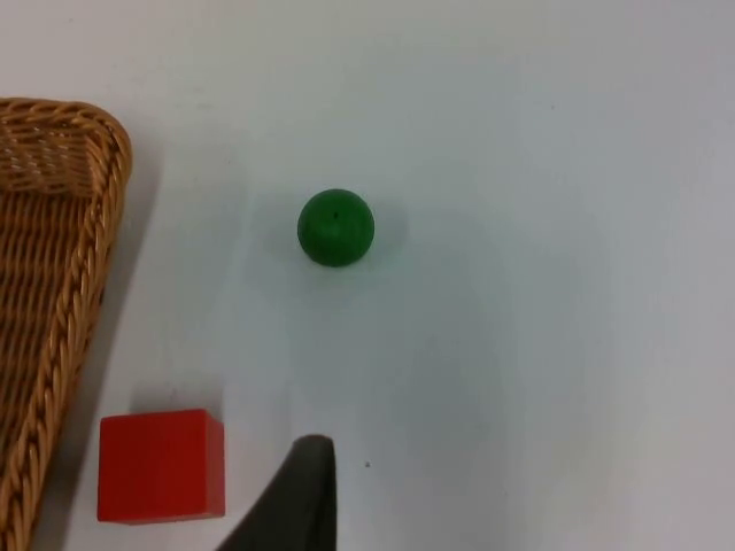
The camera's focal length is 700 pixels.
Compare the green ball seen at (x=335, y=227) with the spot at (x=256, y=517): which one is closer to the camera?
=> spot at (x=256, y=517)
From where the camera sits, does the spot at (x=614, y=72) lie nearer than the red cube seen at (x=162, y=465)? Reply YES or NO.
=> NO
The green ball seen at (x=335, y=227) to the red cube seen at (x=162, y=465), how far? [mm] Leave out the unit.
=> 152
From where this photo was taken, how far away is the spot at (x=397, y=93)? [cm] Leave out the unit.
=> 45.9
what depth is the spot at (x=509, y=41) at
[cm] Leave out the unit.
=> 47.5
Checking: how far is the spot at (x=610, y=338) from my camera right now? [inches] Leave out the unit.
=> 15.7
